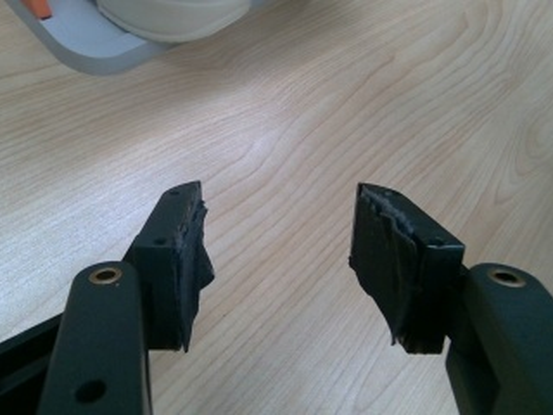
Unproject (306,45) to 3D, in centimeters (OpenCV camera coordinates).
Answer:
(2.0, -10.8, 25.3)

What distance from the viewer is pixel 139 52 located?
7.19 inches

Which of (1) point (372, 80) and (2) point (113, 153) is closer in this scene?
(2) point (113, 153)

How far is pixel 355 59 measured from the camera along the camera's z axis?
270 mm

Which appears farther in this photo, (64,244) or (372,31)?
(372,31)

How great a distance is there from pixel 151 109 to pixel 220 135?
37mm

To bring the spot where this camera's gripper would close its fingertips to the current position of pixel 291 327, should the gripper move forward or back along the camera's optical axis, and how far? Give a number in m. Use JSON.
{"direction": "forward", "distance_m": 0.060}

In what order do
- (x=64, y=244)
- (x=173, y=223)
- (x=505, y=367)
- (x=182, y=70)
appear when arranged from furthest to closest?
1. (x=182, y=70)
2. (x=64, y=244)
3. (x=173, y=223)
4. (x=505, y=367)

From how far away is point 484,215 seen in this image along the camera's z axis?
27.0 cm

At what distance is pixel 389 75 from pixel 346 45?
3.9 centimetres

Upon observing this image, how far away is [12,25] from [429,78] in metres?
0.279

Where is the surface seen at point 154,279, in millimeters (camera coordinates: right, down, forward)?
(-25, 14, 74)

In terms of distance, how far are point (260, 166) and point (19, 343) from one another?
0.149m

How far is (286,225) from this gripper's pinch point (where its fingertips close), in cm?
8.0

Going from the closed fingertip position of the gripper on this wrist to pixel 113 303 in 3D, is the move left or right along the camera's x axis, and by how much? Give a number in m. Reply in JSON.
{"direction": "left", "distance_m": 0.027}

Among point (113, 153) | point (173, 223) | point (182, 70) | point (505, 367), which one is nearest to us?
point (505, 367)

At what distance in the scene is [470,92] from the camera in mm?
322

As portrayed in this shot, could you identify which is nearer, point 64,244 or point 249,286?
point 64,244

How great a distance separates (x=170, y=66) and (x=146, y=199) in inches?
3.12

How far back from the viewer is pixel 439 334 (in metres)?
0.083

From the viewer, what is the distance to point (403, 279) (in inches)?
3.24

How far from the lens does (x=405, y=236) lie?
8.3cm

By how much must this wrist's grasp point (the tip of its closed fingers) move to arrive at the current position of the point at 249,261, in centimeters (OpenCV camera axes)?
(-1.2, 1.8, 6.3)

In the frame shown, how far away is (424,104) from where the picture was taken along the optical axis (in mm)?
286

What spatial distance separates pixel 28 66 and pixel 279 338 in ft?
0.554

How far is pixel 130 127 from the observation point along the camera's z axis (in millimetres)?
174

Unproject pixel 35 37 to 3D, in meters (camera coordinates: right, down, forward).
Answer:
(-0.115, -0.081, 0.168)
